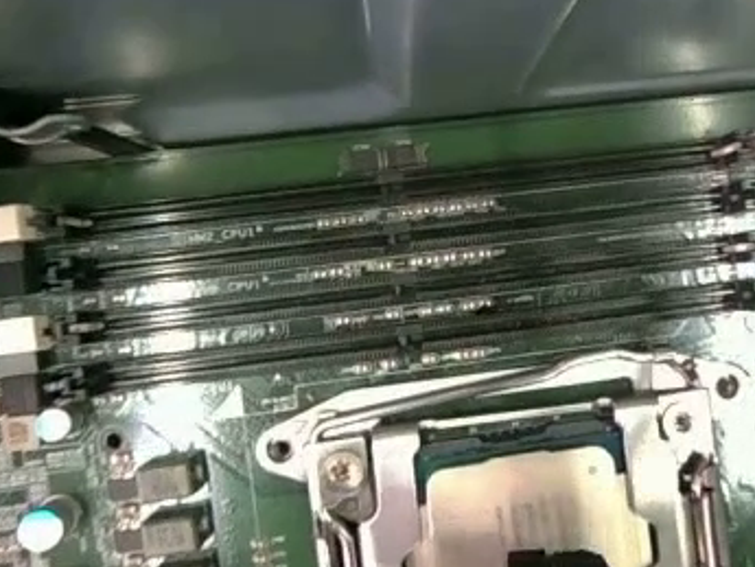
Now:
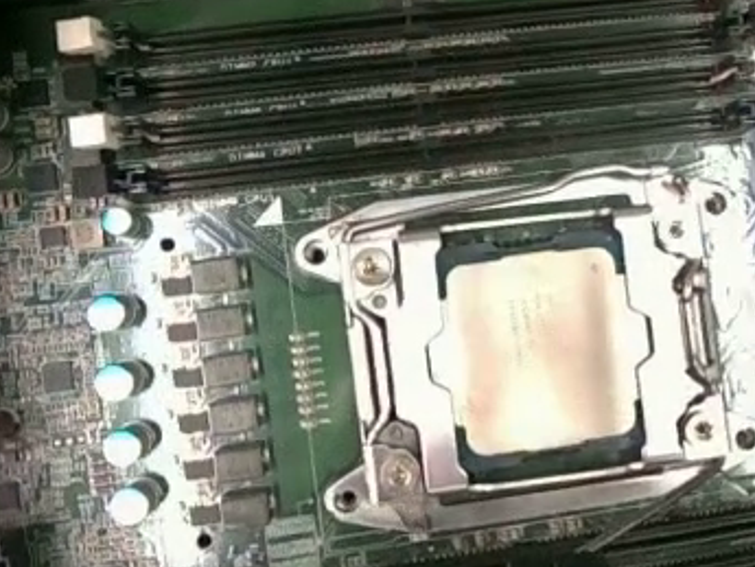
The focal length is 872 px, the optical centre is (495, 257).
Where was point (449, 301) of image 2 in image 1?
[429, 506]
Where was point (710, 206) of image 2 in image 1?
[721, 389]
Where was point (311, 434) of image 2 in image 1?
out of view
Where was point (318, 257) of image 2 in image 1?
[283, 454]
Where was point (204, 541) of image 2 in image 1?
out of view
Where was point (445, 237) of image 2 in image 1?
[424, 434]
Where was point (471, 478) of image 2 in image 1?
out of view
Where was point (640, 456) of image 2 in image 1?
out of view
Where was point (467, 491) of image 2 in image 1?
out of view
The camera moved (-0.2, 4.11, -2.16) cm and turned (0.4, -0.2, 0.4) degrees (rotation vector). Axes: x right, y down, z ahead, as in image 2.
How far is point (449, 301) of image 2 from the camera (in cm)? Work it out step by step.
Match in image 1: (429, 506)
Lens distortion: small
Without the rotation = (429, 506) rotated by (-0.4, 0.2, -0.4) degrees = (434, 513)
Parallax in y = 513 - 301 = 212 px
Pixels from centre = 513 - 257 = 256 px
Depth = (focal length × move down - pixels from centre × move ahead) / parallax = (872 × 4.11 - 256 × (-2.16)) / 212 = (3583.92 - (-552.96)) / 212 = 4136.88 / 212 = 19.5 cm
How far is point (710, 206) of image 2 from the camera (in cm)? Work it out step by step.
Match in image 1: (721, 389)
Lens distortion: small
Without the rotation = (721, 389) rotated by (-0.4, 0.2, -0.4) degrees = (725, 394)
Parallax in y = 394 - 206 = 188 px
Pixels from centre = 394 - 257 = 137 px
Depth = (focal length × move down - pixels from centre × move ahead) / parallax = (872 × 4.11 - 137 × (-2.16)) / 188 = (3583.92 - (-295.92)) / 188 = 3879.84 / 188 = 20.6 cm
